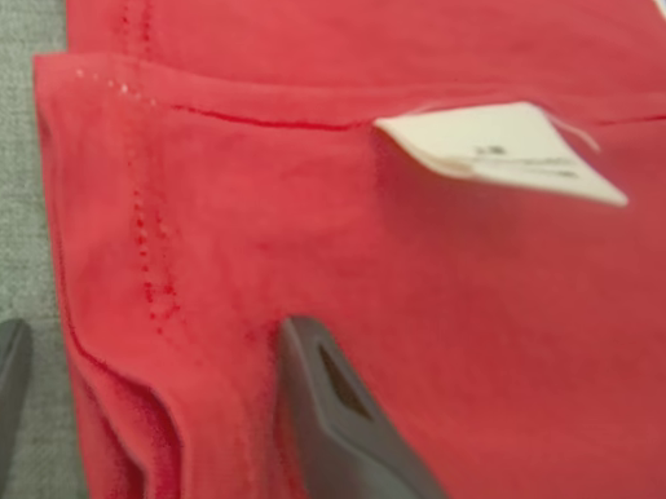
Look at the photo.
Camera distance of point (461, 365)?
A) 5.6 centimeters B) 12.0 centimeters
B
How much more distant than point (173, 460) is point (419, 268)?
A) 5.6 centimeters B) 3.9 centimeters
B
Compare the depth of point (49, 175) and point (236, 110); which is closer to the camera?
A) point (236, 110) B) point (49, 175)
B
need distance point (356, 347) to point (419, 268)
2.0 centimeters.
